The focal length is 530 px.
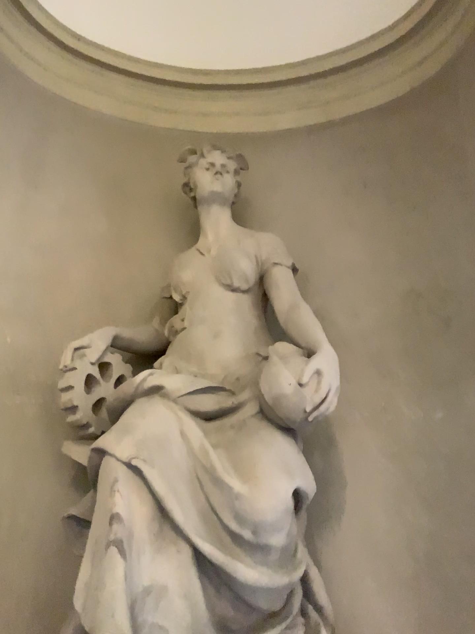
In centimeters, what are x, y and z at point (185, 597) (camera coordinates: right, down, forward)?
(-20, 108, 202)

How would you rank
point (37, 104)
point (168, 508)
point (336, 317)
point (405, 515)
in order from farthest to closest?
point (37, 104) > point (336, 317) > point (405, 515) > point (168, 508)

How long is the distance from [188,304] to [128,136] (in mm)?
1757

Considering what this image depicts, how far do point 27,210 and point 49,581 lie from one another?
228cm

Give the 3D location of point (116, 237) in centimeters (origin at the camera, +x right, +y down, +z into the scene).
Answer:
(-87, -55, 377)

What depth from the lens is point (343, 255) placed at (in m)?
3.62

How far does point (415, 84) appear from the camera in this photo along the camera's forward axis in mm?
3676

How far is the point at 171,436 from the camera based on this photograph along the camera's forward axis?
7.30ft

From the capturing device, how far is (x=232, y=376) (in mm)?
2672

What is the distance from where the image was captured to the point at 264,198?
3984mm

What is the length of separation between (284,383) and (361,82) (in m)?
2.76

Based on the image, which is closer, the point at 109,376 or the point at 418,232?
the point at 109,376

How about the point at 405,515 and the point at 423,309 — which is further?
the point at 423,309

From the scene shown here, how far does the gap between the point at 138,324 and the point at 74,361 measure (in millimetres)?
780

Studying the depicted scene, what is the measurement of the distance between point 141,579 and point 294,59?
13.0 ft

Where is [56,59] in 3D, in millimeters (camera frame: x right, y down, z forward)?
(-1352, -1903, 3924)

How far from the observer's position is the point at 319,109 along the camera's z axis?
4.09 m

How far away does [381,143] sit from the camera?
3.76 metres

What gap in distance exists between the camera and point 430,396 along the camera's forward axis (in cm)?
302

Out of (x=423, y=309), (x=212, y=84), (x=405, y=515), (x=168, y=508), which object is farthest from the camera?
(x=212, y=84)

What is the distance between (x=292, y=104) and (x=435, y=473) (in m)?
2.93

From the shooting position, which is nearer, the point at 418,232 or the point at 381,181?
the point at 418,232

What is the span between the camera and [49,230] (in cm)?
356
